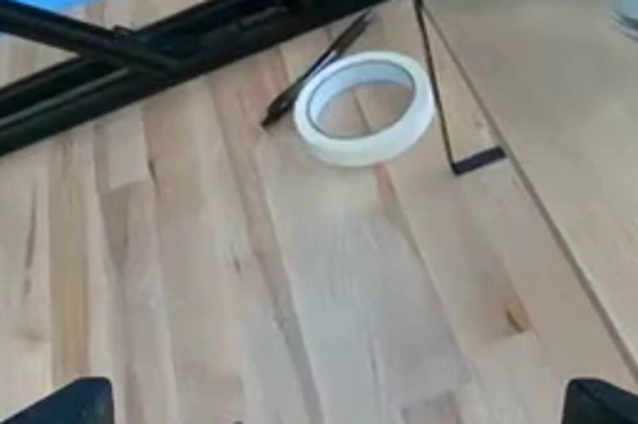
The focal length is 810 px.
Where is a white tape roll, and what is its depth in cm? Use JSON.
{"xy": [371, 68], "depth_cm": 61.7}
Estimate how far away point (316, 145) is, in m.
0.582
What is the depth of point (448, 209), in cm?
53.1
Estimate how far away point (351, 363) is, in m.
0.488
